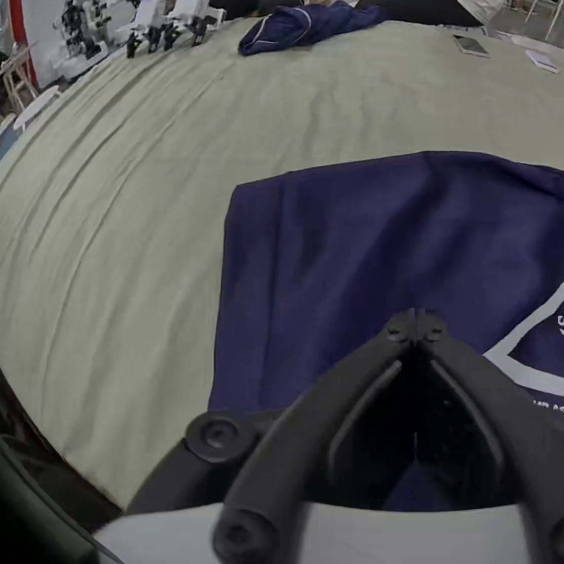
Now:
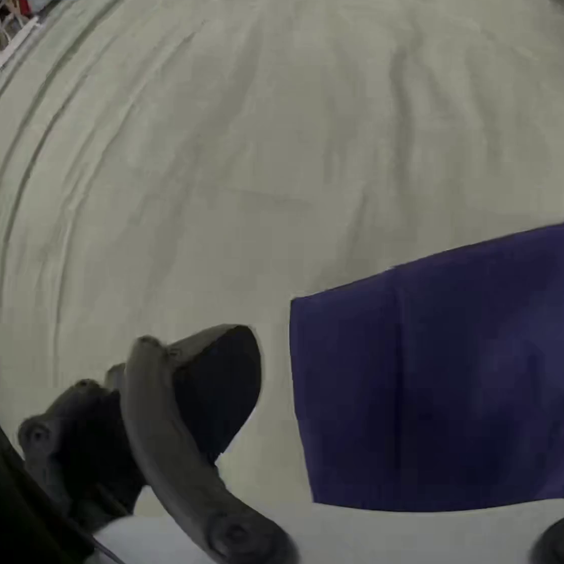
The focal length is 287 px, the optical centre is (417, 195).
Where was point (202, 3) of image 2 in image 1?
[205, 79]
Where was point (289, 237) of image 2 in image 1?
[243, 175]
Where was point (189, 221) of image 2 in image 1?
[194, 174]
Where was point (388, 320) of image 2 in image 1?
[278, 194]
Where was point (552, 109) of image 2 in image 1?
[423, 112]
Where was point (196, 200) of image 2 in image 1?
[200, 166]
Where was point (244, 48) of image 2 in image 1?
[231, 102]
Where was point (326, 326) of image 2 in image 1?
[248, 197]
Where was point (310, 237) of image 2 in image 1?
[253, 175]
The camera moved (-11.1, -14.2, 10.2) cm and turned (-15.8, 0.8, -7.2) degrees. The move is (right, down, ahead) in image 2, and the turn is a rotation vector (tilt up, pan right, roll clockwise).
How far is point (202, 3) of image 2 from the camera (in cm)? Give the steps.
In image 1: (205, 79)
Lens distortion: too large to triangulate
Depth ≈ 22.9 cm
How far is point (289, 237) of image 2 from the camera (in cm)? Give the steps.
In image 1: (243, 175)
Lens distortion: too large to triangulate
Depth ≈ 15.1 cm
